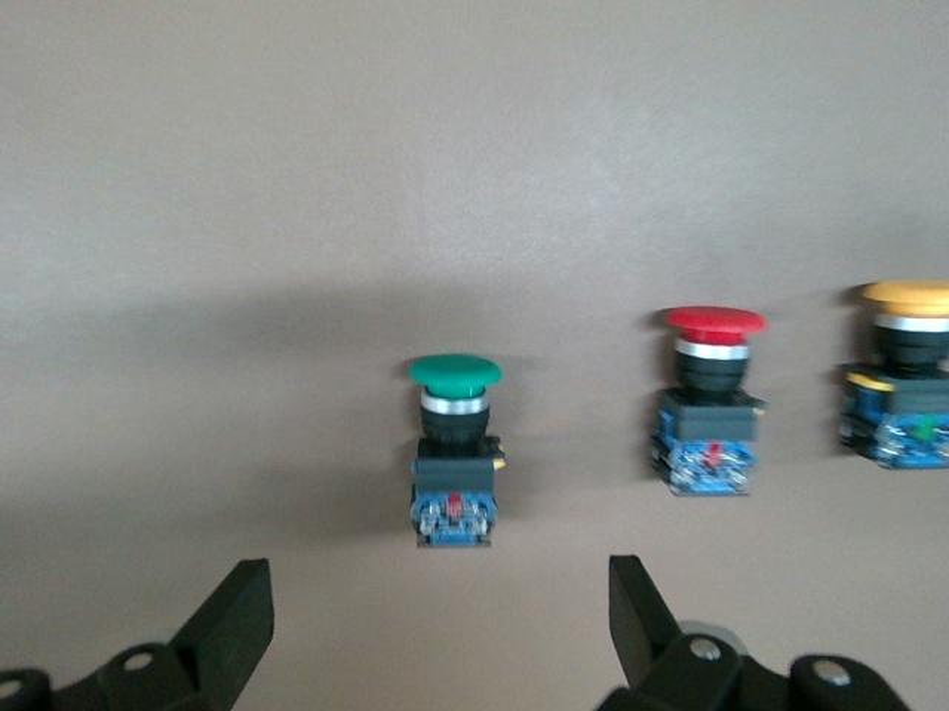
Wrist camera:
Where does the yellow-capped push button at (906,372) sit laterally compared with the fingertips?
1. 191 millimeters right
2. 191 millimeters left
1. 191 millimeters right
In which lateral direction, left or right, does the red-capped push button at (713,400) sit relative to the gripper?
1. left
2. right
2. right
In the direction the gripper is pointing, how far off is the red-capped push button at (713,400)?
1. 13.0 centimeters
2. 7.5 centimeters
2. 7.5 centimeters
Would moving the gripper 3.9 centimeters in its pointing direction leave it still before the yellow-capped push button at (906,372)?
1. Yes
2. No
1. Yes
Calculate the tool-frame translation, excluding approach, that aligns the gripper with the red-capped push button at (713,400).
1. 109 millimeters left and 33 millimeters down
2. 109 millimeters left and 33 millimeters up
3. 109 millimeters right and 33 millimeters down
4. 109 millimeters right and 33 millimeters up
4. 109 millimeters right and 33 millimeters up
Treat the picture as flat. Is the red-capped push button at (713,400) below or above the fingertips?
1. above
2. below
1. above
